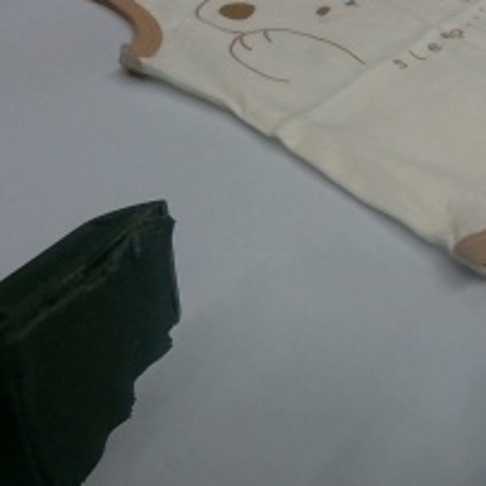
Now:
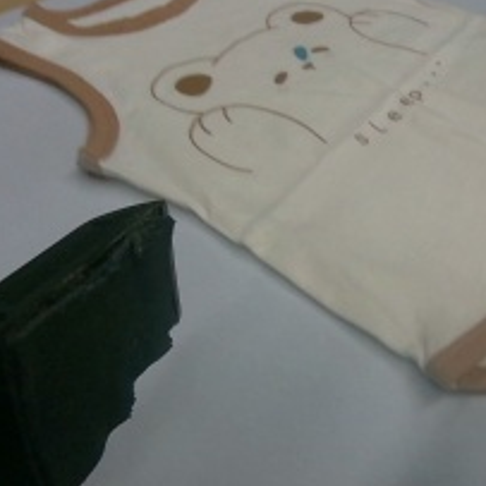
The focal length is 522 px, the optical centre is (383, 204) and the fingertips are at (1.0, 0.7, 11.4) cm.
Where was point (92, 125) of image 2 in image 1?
[136, 36]
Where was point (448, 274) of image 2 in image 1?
[483, 177]
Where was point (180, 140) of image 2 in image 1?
[220, 52]
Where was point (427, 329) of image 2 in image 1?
[458, 220]
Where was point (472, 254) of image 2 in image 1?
out of view
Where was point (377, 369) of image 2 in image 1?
[404, 253]
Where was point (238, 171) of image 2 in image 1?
[275, 80]
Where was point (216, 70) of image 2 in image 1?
[260, 1]
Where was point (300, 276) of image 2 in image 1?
[329, 167]
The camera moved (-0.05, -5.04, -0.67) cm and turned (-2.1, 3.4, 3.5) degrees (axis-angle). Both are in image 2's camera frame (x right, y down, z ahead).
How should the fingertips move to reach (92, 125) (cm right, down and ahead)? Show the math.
In image 1: (136, 36)
Lens distortion: small
Without the rotation = (136, 36) rotated by (2.1, -3.4, -3.5) degrees = (83, 26)
Parallax in y = 26 - 125 = -99 px
Pixels from centre = 26 - 204 = -178 px
Depth = (focal length * move down - pixels from centre * move ahead) / parallax = (522 * (-5.04) - (-178) * (-0.67)) / (-99) = (-2630.88 - 119.26) / (-99) = -2750.14 / (-99) = 27.8 cm
Right of the camera ~ -15.7 cm
Down from the camera ~ -4.2 cm
Offset = (right, down, depth) - fingertips = (-15.7, -4.2, 27.8) - (1.0, 0.7, 11.4) = (-16.7, -4.9, 16.4) cm
Between the fingers? no
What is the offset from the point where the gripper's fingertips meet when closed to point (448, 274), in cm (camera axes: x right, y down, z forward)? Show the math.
In image 1: (483, 177)
Lens distortion: small
Without the rotation = (483, 177) rotated by (2.1, -3.4, -3.5) degrees = (449, 153)
Parallax in y = 153 - 274 = -121 px
Pixels from centre = 153 - 204 = -51 px
Depth = (focal length * move down - pixels from centre * move ahead) / parallax = (522 * (-5.04) - (-51) * (-0.67)) / (-121) = (-2630.88 - 34.17) / (-121) = -2665.05 / (-121) = 22.0 cm
Right of the camera = (x - centre x) * depth / focal length = (448 - 383) * 22.0 / 522 = 2.7 cm
Down from the camera = (y - centre y) * depth / focal length = (274 - 204) * 22.0 / 522 = 3.0 cm
Offset = (right, down, depth) - fingertips = (2.7, 3.0, 22.0) - (1.0, 0.7, 11.4) = (1.7, 2.3, 10.6) cm
Between the fingers? no
